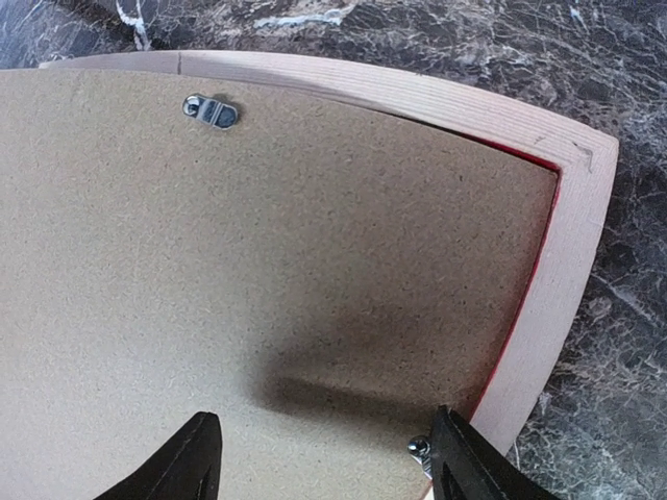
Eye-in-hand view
1. Work out how far the point at (455, 126) is from the camera's viewpoint. Tell me briefly.
About 10.0 cm from the camera.
2. Work out how far the point at (427, 245) is from the camera's viewpoint. Tell me briefly.
About 10.1 cm from the camera.
3. Work out how far the point at (442, 184) is from the camera's viewpoint. Tell me briefly.
About 10.0 cm from the camera.
4. Work out how far the point at (265, 27) is from the camera's viewpoint. Tell me briefly.
About 13.5 cm from the camera.
5. Work out how far the point at (175, 279) is from the camera's viewpoint. Tell me briefly.
About 11.6 cm from the camera.
6. Work out how far the point at (517, 327) is from the camera's viewpoint. Tell me briefly.
About 9.7 cm from the camera.
7. distance from camera to the point at (151, 329)? Tell me briefly.
The point at (151, 329) sits about 11.8 cm away.
